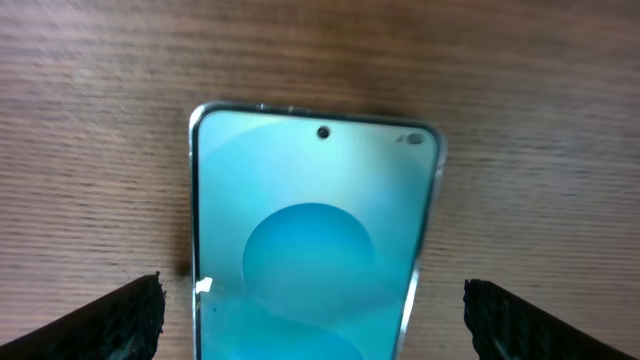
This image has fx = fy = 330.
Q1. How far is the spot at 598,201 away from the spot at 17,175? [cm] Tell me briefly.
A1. About 18.9 cm apart.

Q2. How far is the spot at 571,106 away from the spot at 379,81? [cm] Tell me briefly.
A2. About 6.5 cm apart.

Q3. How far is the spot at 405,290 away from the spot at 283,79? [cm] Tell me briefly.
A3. About 7.8 cm apart.

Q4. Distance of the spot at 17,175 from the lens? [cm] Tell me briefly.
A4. It's 9.1 cm away.

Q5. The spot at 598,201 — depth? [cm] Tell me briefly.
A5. Its depth is about 11.7 cm.

